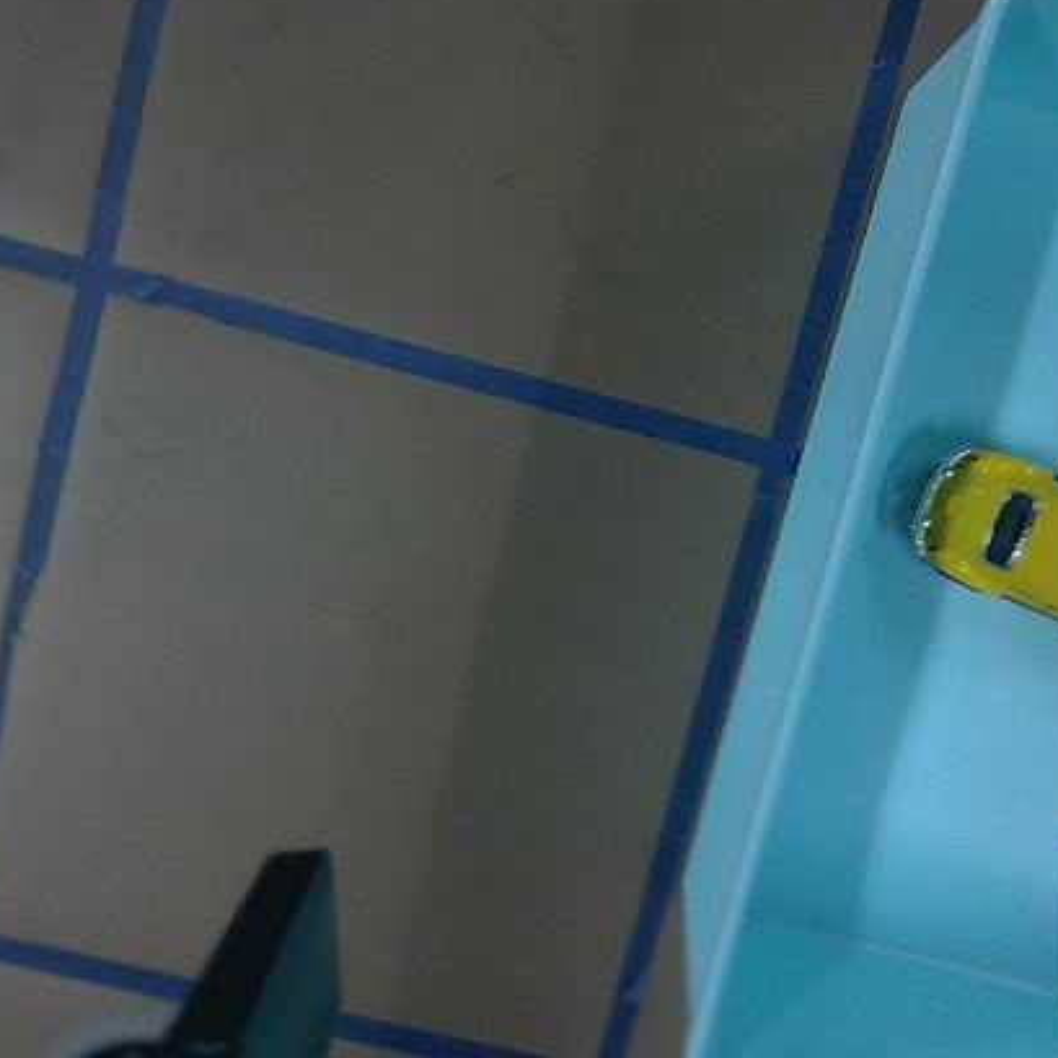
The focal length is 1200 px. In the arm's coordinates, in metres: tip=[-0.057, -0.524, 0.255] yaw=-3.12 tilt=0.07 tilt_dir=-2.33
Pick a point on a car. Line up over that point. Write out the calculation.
Car: pixel (1002, 526)
Spot straight below the gripper: (608, 567)
Offset right in the picture ≈ 0.125 m
Offset up in the picture ≈ 0.015 m
Picture right, in the arm's axes = (cos(yaw), sin(yaw)) = (cos(-3.12), sin(-3.12)) = (-1.000, -0.022)
Picture up, in the arm's axes = (-sin(yaw), cos(yaw)) = (0.022, -1.000)
Move = offset right · picture right + offset up · picture up = 0.125 · (-1.000, -0.022) + 0.015 · (0.022, -1.000) = (-0.125, -0.018) m
New position = tip + move = (-0.057, -0.524) + (-0.125, -0.018) = (-0.182, -0.542) m
Distance to move = √((-0.125)² + (-0.018)²) = 0.126 m
Lined up before the move (within 0.02 m)? 0.126 ≥ 0.02, so no
